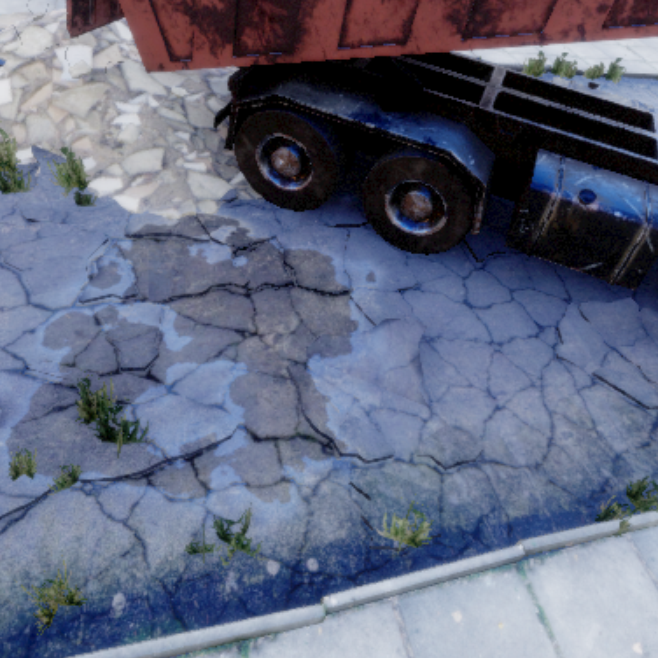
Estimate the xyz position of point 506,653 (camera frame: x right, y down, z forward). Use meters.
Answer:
(1.20, 2.12, 3.87)

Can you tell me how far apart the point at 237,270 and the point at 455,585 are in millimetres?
3497

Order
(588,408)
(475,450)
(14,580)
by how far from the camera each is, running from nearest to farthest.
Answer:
(14,580) < (475,450) < (588,408)

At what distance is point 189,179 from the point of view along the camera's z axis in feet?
22.0

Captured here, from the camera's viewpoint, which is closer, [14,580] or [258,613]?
[14,580]

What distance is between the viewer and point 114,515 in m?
4.22

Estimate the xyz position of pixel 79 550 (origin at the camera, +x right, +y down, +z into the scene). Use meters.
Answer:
(-1.62, 1.43, 4.05)

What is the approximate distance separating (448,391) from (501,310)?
137cm

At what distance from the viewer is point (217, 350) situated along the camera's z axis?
5.26m

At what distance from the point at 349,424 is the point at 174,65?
4.05 metres

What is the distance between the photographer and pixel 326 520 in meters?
4.34

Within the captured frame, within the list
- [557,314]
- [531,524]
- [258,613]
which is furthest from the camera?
[557,314]

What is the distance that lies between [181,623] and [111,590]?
503mm

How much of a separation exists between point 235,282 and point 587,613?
4081 millimetres

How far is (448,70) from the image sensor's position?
6.17m

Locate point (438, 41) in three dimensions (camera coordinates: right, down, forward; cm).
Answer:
(95, -250, 453)

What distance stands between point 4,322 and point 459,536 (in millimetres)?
4242

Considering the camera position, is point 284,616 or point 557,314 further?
point 557,314

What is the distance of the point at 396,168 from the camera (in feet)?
18.9

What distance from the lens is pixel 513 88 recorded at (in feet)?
21.5

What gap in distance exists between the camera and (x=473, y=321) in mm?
5891

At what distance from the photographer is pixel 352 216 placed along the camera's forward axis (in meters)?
6.75

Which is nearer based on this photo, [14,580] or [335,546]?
[14,580]
